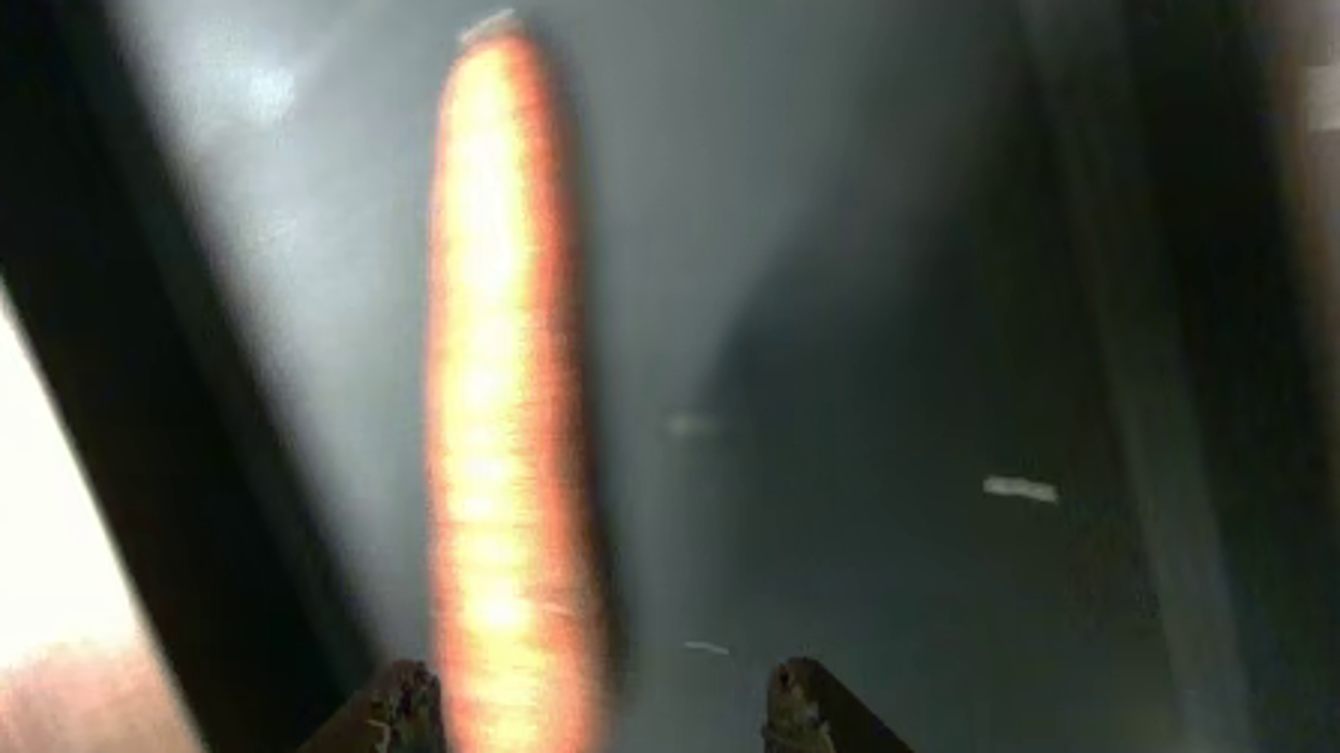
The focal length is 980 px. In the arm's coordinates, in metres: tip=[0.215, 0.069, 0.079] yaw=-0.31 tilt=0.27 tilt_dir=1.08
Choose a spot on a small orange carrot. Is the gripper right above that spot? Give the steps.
Small orange carrot: at (514, 574)
Where the gripper would land: (564, 479)
Gap right in the picture: about -0.009 m
Gap up in the picture: about -0.014 m
Picture right, in the arm's axes = (cos(yaw), sin(yaw)) = (cos(-0.31), sin(-0.31)) = (0.952, -0.305)
Picture up, in the arm's axes = (-sin(yaw), cos(yaw)) = (0.305, 0.952)
Move = gap right * picture right + gap up * picture up = -0.009 * (0.952, -0.305) + (-0.014) * (0.305, 0.952) = (-0.013, -0.011) m
Goal = tip + move = (0.215, 0.069) + (-0.013, -0.011) = (0.202, 0.058) m
Length of the move = sqrt((-0.013)^2 + (-0.011)^2) = 0.017 m
Lined up (within 0.02 m)? 0.017 < 0.02, so yes
